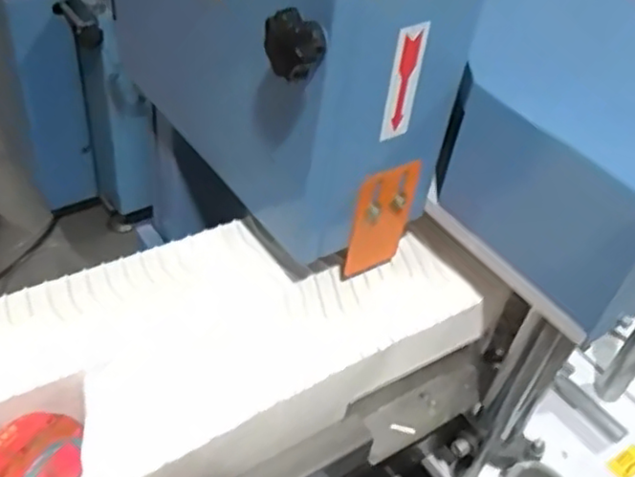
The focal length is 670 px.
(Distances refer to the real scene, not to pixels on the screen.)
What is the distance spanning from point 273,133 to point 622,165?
0.344 metres

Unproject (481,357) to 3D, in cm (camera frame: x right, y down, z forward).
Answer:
(18.7, 13.7, 76.6)

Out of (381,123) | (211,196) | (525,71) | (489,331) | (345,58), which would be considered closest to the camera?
(345,58)

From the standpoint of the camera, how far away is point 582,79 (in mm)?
653

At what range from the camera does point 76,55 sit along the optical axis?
1629mm

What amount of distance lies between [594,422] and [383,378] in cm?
38.4

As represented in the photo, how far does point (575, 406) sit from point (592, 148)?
16.28 inches

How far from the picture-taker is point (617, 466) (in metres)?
0.844

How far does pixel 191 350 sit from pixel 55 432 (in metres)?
0.135

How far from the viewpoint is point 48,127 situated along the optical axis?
1.848 meters

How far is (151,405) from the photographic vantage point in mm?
561

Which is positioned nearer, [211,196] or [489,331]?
[489,331]

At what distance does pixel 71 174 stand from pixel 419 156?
1.598 meters

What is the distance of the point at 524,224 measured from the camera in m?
0.714

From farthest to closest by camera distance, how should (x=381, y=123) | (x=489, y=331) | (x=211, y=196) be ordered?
(x=211, y=196) → (x=489, y=331) → (x=381, y=123)

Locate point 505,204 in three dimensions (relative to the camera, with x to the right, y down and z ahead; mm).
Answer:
(197, -35, 710)

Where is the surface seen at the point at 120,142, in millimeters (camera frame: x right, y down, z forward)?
(-529, -254, 1782)

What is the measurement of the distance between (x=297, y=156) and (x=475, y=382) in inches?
14.73

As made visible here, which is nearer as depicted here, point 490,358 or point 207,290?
point 207,290

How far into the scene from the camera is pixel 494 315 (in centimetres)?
74.7

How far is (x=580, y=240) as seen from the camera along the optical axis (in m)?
0.704

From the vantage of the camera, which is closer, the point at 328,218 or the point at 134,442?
the point at 134,442

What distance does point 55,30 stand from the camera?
1593mm
